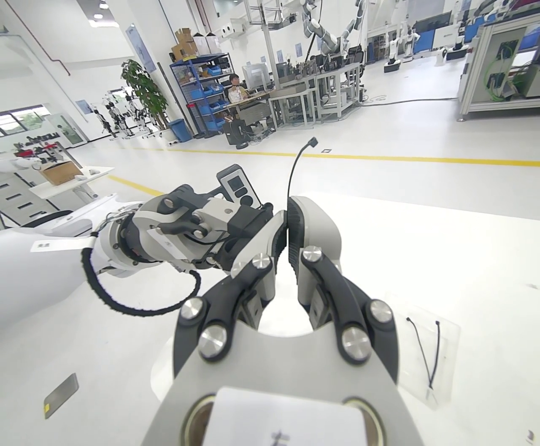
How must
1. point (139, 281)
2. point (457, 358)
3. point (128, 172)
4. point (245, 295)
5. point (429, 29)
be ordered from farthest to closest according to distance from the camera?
point (429, 29) > point (128, 172) > point (139, 281) > point (457, 358) > point (245, 295)

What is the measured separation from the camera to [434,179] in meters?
1.650

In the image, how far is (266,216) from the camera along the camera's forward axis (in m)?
0.147

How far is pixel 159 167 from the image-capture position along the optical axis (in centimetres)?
360.9

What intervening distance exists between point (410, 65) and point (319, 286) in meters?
7.033

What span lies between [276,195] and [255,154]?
1459mm

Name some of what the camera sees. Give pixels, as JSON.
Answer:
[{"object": "zip tie", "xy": [291, 172]}]

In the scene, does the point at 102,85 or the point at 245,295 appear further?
the point at 102,85

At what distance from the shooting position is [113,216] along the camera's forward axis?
0.585 ft

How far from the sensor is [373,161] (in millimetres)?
2130

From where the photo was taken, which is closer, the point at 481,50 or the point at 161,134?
the point at 481,50

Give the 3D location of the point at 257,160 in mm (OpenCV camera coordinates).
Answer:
(-445, -742, 2922)

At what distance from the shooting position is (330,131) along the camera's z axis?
3.286 m

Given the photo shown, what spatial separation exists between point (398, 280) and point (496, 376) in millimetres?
153

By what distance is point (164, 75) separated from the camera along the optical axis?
4088mm

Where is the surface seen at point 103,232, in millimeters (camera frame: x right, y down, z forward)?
(-177, 23, 183)

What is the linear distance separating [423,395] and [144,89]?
612.1 cm

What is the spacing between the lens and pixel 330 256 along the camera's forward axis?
0.306 ft
